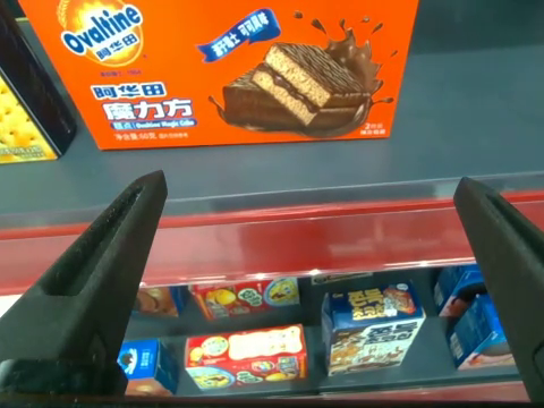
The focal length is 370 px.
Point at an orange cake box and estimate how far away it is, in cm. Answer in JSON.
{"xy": [249, 357], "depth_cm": 42.3}
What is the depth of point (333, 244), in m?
0.186
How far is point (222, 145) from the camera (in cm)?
21.1
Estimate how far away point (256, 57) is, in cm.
17.2
